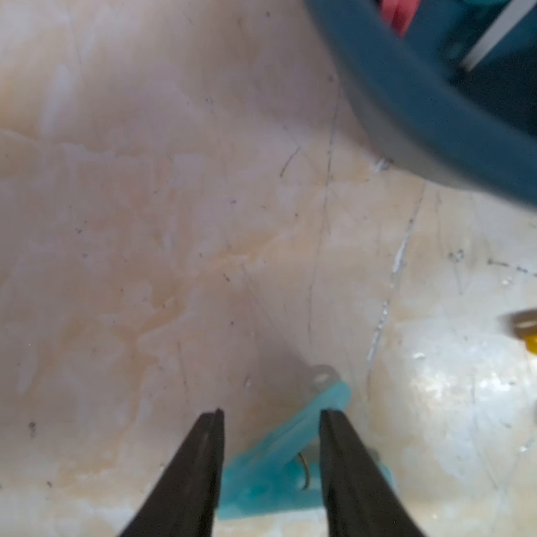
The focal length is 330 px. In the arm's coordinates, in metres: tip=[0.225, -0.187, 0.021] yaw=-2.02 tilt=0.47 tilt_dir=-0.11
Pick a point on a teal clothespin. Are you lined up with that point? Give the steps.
Teal clothespin: pixel (271, 472)
Spot straight below the gripper: (276, 401)
Gap right in the picture ≈ -0.002 m
Gap up in the picture ≈ -0.022 m
Picture right, in the arm's axes = (cos(yaw), sin(yaw)) = (cos(-2.02), sin(-2.02)) = (-0.434, -0.901)
Picture up, in the arm's axes = (-sin(yaw), cos(yaw)) = (0.901, -0.434)
Move = gap right × picture right + gap up × picture up = -0.002 × (-0.434, -0.901) + (-0.022) × (0.901, -0.434) = (-0.019, 0.011) m
Goal = tip + move = (0.225, -0.187) + (-0.019, 0.011) = (0.206, -0.176) m
Length of the move = √((-0.019)² + 0.011²) = 0.022 m
Lined up (within 0.02 m)? 0.022 ≥ 0.02, so no
